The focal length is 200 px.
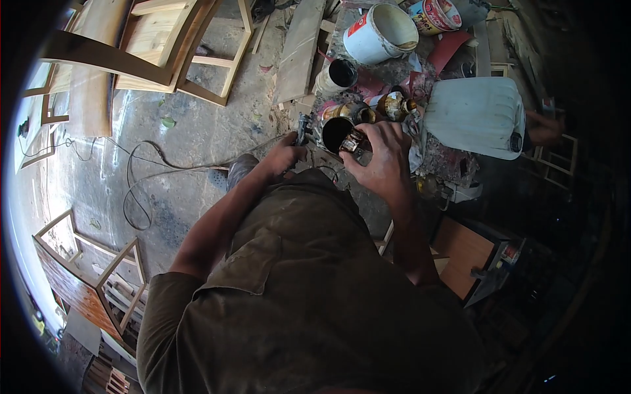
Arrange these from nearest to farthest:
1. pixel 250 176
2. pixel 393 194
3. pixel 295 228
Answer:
1. pixel 295 228
2. pixel 393 194
3. pixel 250 176

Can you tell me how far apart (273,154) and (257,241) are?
0.20 meters

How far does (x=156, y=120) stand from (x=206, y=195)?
67.3 centimetres

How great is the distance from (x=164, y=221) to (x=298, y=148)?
4.517 ft

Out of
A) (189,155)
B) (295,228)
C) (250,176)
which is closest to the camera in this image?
(295,228)

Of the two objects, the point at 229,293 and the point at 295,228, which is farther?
the point at 295,228

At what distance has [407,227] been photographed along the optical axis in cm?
33.3

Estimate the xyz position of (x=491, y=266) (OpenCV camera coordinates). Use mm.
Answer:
(1707, 696, 1338)

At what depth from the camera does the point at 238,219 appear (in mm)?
382

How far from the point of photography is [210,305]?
0.550ft

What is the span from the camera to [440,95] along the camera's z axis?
64.1 centimetres

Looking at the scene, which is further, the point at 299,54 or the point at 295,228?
the point at 299,54

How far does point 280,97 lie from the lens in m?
0.96

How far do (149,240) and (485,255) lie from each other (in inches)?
118.77

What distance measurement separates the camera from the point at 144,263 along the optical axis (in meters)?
1.19

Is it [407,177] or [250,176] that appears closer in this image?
[407,177]

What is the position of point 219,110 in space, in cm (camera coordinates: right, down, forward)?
(-62.1, -53.6, 108.1)

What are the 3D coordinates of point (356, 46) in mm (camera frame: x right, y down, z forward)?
(125, -480, 512)

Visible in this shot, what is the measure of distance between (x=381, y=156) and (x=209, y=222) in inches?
12.92

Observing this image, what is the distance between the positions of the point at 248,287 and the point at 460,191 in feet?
5.92

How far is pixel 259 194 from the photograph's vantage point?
1.347 feet

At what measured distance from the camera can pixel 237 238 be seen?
354mm

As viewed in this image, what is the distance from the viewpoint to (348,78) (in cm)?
51.5
